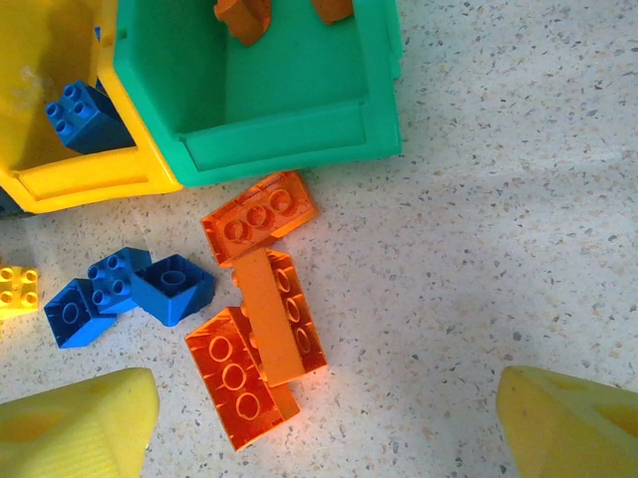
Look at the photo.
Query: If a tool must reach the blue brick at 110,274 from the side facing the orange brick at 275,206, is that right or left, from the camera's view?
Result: right
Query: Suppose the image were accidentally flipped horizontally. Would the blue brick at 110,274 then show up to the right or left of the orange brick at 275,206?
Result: right
